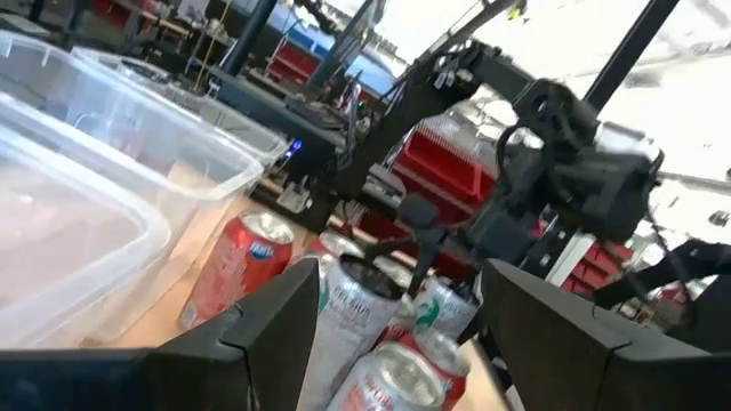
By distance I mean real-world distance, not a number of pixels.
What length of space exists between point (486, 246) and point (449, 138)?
2.631 meters

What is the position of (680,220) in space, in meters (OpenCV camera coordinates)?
(3.591, 0.138, 4.220)

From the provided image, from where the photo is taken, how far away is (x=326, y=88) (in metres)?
1.391

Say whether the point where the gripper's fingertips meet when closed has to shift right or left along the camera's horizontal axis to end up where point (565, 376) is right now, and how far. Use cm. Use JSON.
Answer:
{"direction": "right", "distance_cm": 2.7}

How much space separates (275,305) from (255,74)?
1.464 metres

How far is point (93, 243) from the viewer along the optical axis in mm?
208

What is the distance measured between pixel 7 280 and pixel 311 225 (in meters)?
0.532

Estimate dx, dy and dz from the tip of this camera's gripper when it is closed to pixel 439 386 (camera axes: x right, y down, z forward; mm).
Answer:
(37, 100, 138)

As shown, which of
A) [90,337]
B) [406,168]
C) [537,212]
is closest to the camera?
[90,337]

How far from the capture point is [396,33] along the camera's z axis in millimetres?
3889

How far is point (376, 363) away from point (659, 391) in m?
0.206

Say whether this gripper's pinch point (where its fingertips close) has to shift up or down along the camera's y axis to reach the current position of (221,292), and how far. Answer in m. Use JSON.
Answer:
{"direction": "down", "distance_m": 0.053}

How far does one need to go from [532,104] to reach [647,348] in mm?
363

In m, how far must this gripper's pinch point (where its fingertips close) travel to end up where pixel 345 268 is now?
0.151

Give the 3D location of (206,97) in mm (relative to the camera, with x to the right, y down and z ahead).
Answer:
(-221, -152, 501)

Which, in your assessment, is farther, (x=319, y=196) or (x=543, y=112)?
(x=319, y=196)

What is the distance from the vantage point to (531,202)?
1.165 ft

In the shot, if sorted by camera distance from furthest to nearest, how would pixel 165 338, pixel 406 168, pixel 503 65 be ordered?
pixel 406 168, pixel 503 65, pixel 165 338

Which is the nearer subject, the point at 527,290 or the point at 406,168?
the point at 527,290

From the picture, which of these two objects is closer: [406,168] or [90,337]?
[90,337]

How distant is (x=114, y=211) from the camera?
0.188 metres

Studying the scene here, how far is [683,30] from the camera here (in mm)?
3557

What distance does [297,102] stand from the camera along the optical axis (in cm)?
124.2

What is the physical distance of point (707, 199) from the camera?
160.46 inches

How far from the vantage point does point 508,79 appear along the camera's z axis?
1.475ft

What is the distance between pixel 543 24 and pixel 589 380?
453.3cm

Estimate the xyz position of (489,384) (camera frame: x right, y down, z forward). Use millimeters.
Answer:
(189, 274, 576)
